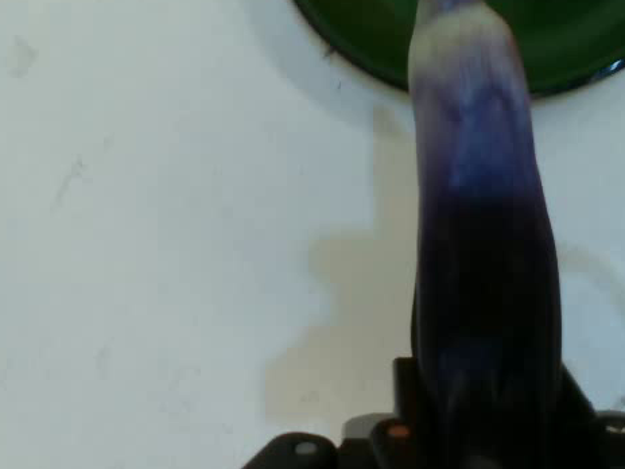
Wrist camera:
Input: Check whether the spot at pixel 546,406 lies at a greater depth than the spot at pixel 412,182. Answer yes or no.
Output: no
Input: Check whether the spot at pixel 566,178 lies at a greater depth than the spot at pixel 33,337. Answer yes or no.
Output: no
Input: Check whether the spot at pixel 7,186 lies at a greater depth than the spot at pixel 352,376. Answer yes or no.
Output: yes
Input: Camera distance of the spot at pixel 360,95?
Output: approximately 16.4 in
